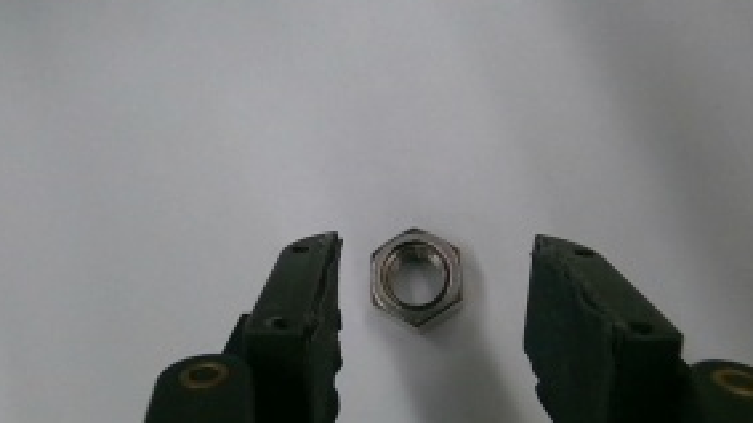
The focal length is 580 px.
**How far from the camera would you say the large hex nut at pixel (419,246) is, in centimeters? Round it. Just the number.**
13

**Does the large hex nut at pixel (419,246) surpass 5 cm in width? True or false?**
false

